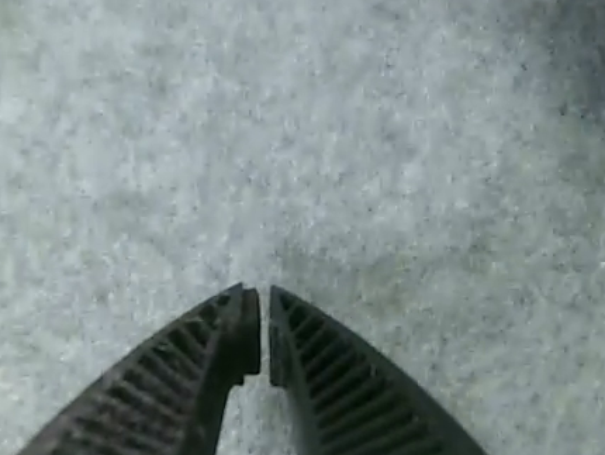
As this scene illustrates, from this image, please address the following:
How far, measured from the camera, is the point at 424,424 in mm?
93

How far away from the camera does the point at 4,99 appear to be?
0.455 feet

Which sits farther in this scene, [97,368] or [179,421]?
[97,368]

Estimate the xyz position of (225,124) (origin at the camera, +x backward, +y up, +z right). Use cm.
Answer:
(-14.1, 2.3, -1.7)

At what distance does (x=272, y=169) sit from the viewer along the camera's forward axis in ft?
0.463

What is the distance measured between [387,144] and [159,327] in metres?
0.064

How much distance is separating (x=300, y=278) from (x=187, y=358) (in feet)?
0.129

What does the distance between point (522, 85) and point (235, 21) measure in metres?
0.067

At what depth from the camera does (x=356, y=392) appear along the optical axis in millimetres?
100

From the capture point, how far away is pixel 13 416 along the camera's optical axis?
0.442 ft

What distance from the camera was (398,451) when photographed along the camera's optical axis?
0.295ft

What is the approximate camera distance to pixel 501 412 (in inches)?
5.55

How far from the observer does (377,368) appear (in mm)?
105

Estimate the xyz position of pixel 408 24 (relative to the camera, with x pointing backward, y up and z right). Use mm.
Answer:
(-145, 46, 24)

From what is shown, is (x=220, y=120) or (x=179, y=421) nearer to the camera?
(x=179, y=421)

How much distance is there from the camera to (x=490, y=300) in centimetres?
14.2

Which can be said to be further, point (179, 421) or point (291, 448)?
point (291, 448)

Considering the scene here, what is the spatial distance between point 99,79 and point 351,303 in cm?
7.4

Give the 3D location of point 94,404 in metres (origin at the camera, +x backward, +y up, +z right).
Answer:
(-0.095, -0.026, -0.031)

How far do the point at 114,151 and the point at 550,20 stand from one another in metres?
0.103

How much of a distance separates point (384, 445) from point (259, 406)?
5.1 cm
